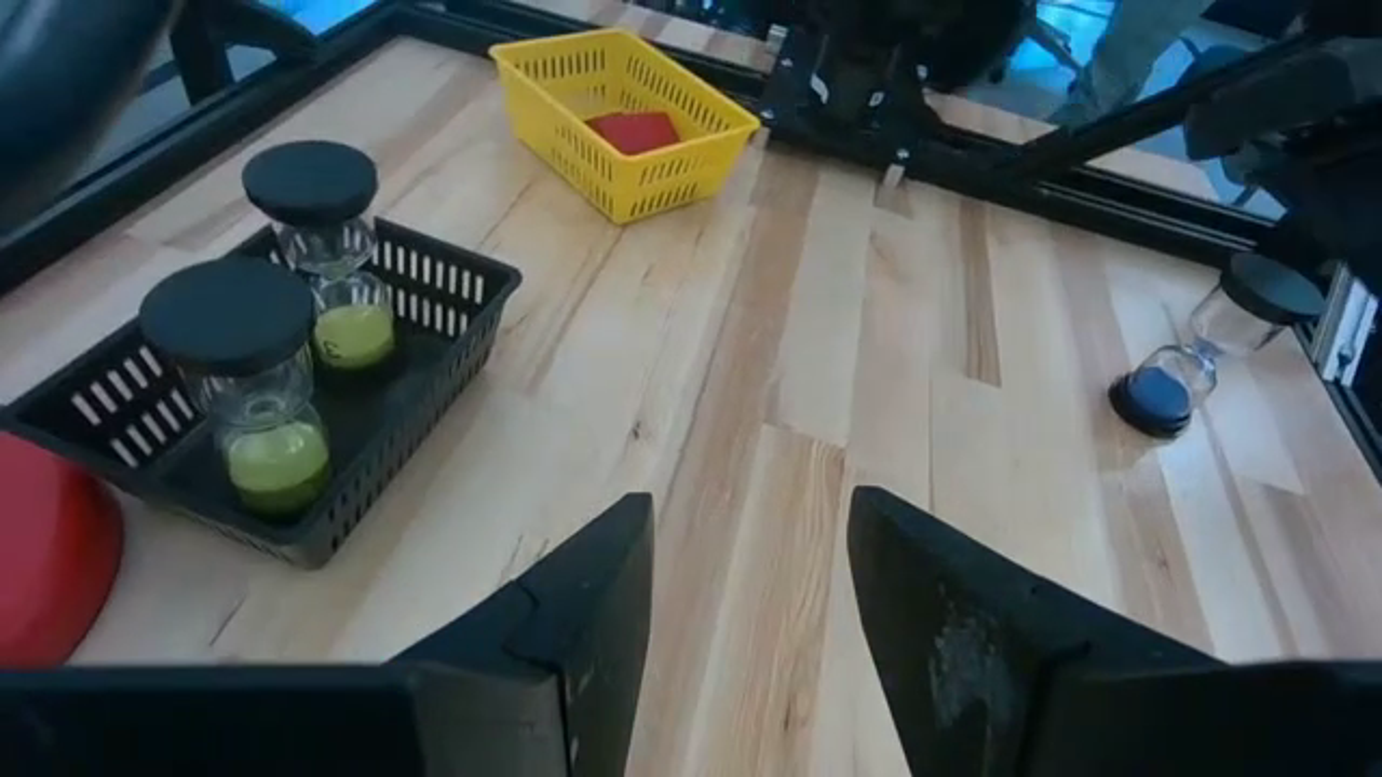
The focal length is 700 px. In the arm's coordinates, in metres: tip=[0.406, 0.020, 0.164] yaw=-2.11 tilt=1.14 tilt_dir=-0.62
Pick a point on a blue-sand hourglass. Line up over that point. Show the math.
Blue-sand hourglass: pixel (1199, 355)
Where the gripper would land: below the picture
Offset right in the picture ≈ 0.285 m
Offset up in the picture ≈ 0.216 m
Picture right, in the arm's axes = (cos(yaw), sin(yaw)) = (cos(-2.11), sin(-2.11)) = (-0.513, -0.858)
Picture up, in the arm's axes = (-sin(yaw), cos(yaw)) = (0.858, -0.513)
Move = offset right × picture right + offset up × picture up = 0.285 × (-0.513, -0.858) + 0.216 × (0.858, -0.513) = (0.039, -0.355) m
Goal = tip + move = (0.406, 0.020) + (0.039, -0.355) = (0.445, -0.335) m
Length of the move = √(0.039² + (-0.355)²) = 0.357 m
Already lined up (within 0.02 m)? 0.357 ≥ 0.02, so no
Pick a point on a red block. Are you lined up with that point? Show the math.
Red block: pixel (633, 132)
Where the gripper would land: below the picture
Offset right in the picture ≈ -0.032 m
Offset up in the picture ≈ 0.392 m
Picture right, in the arm's axes = (cos(yaw), sin(yaw)) = (cos(-2.11), sin(-2.11)) = (-0.513, -0.858)
Picture up, in the arm's axes = (-sin(yaw), cos(yaw)) = (0.858, -0.513)
Move = offset right × picture right + offset up × picture up = -0.032 × (-0.513, -0.858) + 0.392 × (0.858, -0.513) = (0.353, -0.174) m
Goal = tip + move = (0.406, 0.020) + (0.353, -0.174) = (0.759, -0.154) m
Length of the move = √(0.353² + (-0.174)²) = 0.394 m
Lined up (within 0.02 m)? 0.394 ≥ 0.02, so no
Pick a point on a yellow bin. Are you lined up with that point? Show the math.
Yellow bin: pixel (575, 175)
Where the gripper would land: below the picture
Offset right in the picture ≈ -0.065 m
Offset up in the picture ≈ 0.355 m
Picture right, in the arm's axes = (cos(yaw), sin(yaw)) = (cos(-2.11), sin(-2.11)) = (-0.513, -0.858)
Picture up, in the arm's axes = (-sin(yaw), cos(yaw)) = (0.858, -0.513)
Move = offset right × picture right + offset up × picture up = -0.065 × (-0.513, -0.858) + 0.355 × (0.858, -0.513) = (0.338, -0.126) m
Goal = tip + move = (0.406, 0.020) + (0.338, -0.126) = (0.744, -0.106) m
Length of the move = √(0.338² + (-0.126)²) = 0.361 m
Lined up (within 0.02 m)? 0.361 ≥ 0.02, so no
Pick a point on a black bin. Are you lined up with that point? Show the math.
Black bin: pixel (486, 273)
Where the gripper would land: below the picture
Offset right in the picture ≈ -0.088 m
Offset up in the picture ≈ 0.201 m
Picture right, in the arm's axes = (cos(yaw), sin(yaw)) = (cos(-2.11), sin(-2.11)) = (-0.513, -0.858)
Picture up, in the arm's axes = (-sin(yaw), cos(yaw)) = (0.858, -0.513)
Move = offset right × picture right + offset up × picture up = -0.088 × (-0.513, -0.858) + 0.201 × (0.858, -0.513) = (0.218, -0.028) m
Goal = tip + move = (0.406, 0.020) + (0.218, -0.028) = (0.624, -0.008) m
Length of the move = √(0.218² + (-0.028)²) = 0.220 m
Lined up (within 0.02 m)? 0.220 ≥ 0.02, so no
